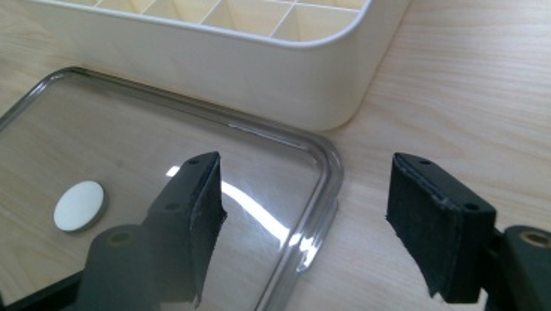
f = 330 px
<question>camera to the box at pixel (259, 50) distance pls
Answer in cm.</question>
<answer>16.0 cm, roughly.</answer>
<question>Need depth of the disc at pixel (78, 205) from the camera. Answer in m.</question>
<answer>I'd estimate 0.211 m.</answer>
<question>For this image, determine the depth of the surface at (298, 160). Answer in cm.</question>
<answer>Around 20.3 cm.</answer>
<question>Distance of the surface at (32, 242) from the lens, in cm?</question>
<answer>It's about 21.1 cm away.</answer>
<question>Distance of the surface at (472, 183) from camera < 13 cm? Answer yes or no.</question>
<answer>no</answer>
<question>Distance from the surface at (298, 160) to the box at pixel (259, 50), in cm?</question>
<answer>They're about 7.3 cm apart.</answer>
